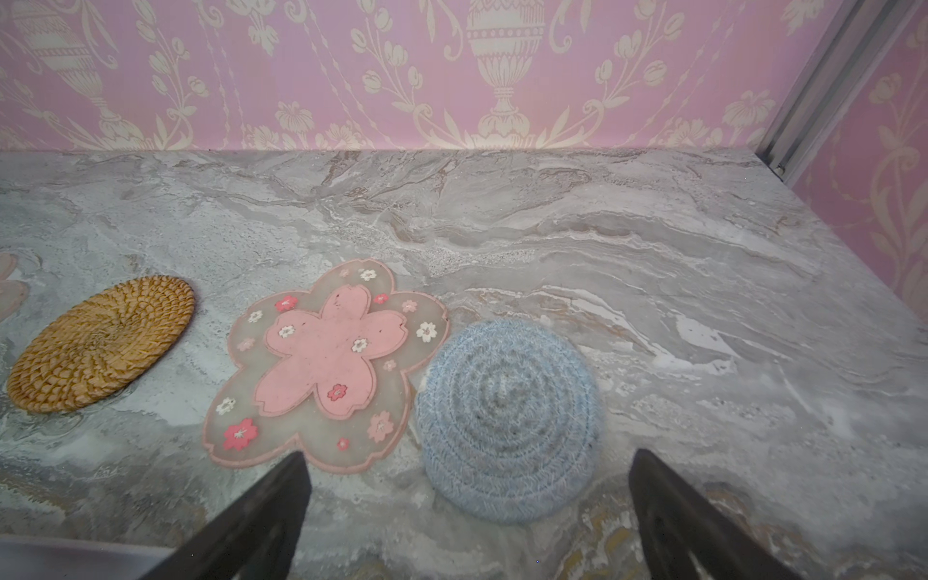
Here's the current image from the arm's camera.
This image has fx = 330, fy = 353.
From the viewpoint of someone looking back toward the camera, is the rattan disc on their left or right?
right
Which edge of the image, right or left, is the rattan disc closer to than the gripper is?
left
